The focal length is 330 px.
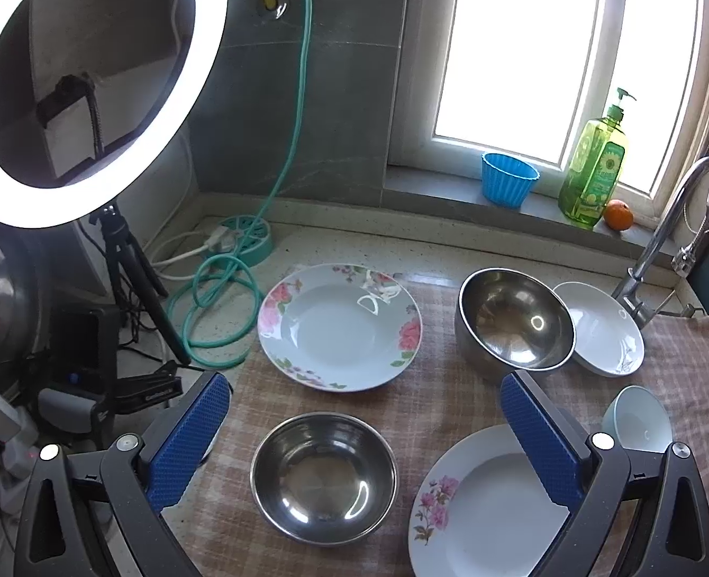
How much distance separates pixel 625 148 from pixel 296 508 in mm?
703

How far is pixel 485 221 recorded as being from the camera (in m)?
0.535

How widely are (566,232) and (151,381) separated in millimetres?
684

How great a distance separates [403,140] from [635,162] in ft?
2.004

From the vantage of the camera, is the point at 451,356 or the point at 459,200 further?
the point at 459,200

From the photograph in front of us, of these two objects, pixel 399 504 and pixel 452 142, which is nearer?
pixel 399 504

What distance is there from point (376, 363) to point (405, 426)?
0.072 m

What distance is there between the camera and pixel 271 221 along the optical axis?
0.584 meters

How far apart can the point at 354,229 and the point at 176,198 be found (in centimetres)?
32.9

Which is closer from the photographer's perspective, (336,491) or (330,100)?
(336,491)

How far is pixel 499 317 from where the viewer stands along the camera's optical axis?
35.2 cm

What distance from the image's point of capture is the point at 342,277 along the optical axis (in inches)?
16.04

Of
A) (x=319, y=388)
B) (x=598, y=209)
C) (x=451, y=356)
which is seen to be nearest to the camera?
(x=319, y=388)

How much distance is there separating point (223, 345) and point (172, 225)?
0.257 metres

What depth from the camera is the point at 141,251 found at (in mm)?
329

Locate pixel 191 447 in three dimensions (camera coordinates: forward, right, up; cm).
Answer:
(8.0, -4.9, -4.8)

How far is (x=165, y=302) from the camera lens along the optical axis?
42.5 centimetres

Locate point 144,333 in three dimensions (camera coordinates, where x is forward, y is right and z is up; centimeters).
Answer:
(38.1, -29.1, -6.4)

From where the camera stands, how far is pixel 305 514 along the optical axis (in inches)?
8.57

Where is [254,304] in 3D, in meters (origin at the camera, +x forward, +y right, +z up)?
(0.421, -0.133, -0.022)

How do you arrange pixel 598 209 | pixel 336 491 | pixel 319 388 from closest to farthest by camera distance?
pixel 336 491 < pixel 319 388 < pixel 598 209

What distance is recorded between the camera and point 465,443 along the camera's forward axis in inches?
10.16

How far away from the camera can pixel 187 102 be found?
24.6 centimetres
